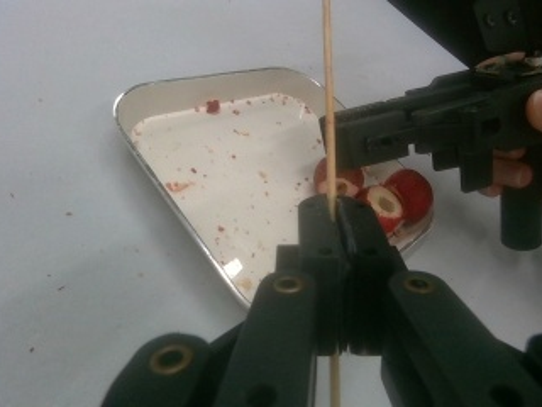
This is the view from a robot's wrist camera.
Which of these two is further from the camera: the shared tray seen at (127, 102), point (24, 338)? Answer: The shared tray seen at (127, 102) is deeper.
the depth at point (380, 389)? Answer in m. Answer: It's roughly 0.16 metres from the lens.
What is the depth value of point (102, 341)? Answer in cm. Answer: Its depth is about 13 centimetres.
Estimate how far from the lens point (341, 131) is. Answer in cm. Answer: Close to 18 centimetres.
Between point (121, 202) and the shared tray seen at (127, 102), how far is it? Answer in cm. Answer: About 5 centimetres, straight-line.
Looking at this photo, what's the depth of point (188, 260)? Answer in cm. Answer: Roughly 17 centimetres from the viewpoint.
